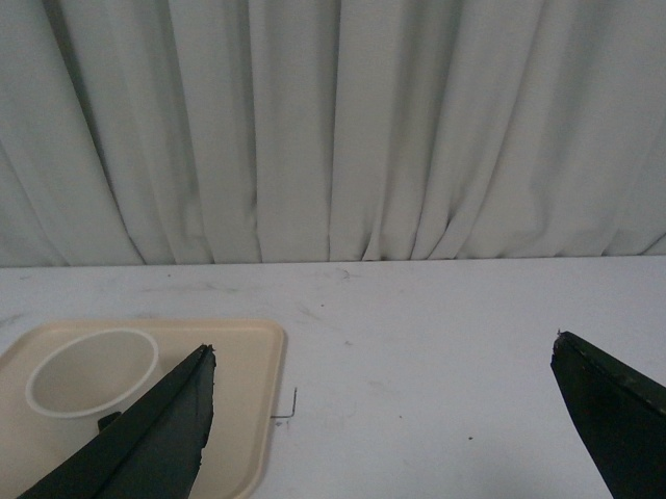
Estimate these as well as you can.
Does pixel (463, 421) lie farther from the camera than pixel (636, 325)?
no
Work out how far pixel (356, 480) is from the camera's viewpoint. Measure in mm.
Looks like 342 mm.
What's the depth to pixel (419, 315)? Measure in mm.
I'd estimate 525 mm.
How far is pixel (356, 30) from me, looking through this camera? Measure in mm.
Estimated at 433 mm.
